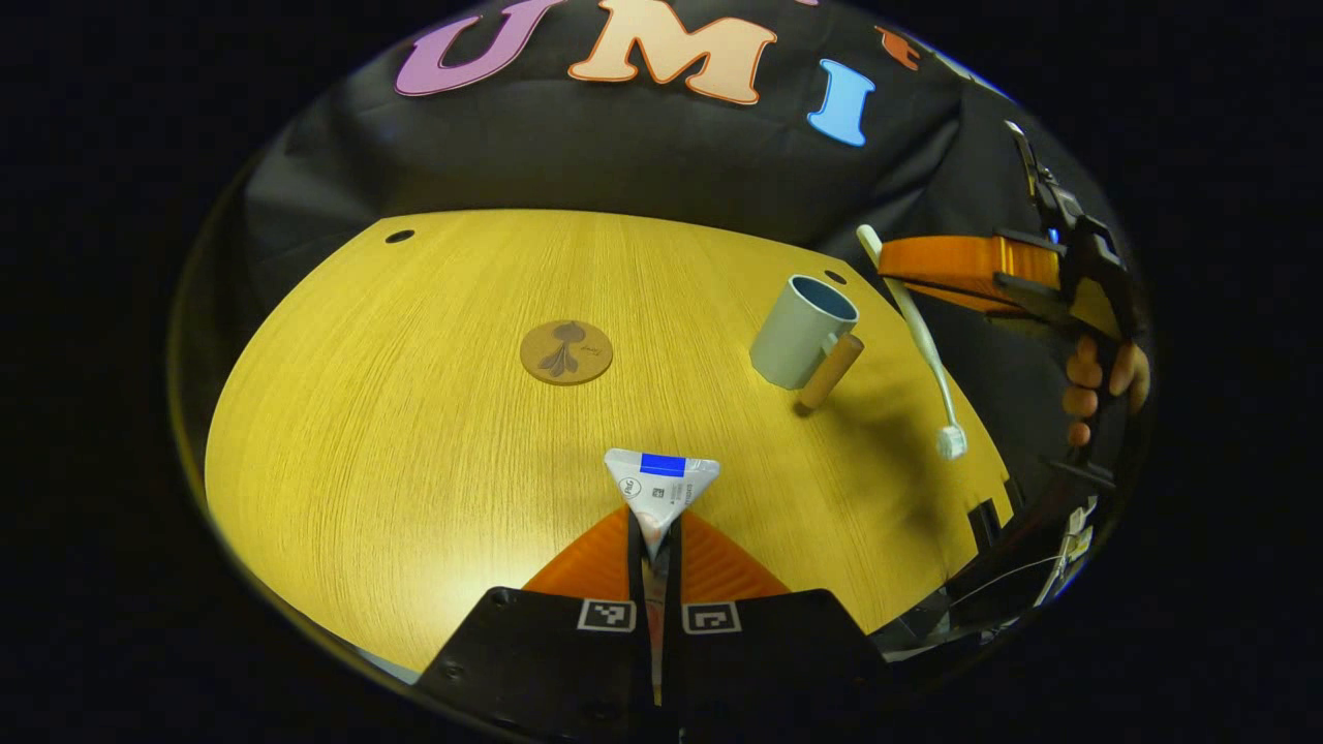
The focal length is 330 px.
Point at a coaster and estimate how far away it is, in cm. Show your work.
Location: (566, 344)
Edges: (520, 352), (612, 352)
Apparent span = 612 - 520 = 92 px
Real span: about 7.8 cm
Depth = focal length * real span / apparent span = 330 * 7.8 / 92 = 28.0 cm
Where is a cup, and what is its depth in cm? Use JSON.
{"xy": [810, 321], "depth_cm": 24.0}
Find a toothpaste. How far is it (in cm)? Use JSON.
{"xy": [664, 482], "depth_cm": 13.2}
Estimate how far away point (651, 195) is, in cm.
54.7
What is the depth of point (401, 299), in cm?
27.3
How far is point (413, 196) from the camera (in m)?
0.400
